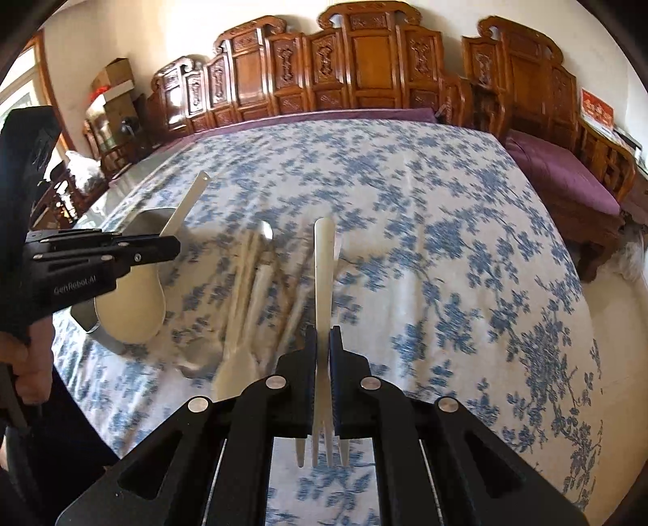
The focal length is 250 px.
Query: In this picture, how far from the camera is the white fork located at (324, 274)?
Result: approximately 13.8 centimeters
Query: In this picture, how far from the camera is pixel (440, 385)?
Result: approximately 16.2 centimeters
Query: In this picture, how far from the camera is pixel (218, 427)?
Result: approximately 6.2 centimeters
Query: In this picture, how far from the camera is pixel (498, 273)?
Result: approximately 21.6 centimeters
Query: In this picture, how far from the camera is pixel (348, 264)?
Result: approximately 25.4 centimeters
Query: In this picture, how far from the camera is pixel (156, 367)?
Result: approximately 20.2 centimeters
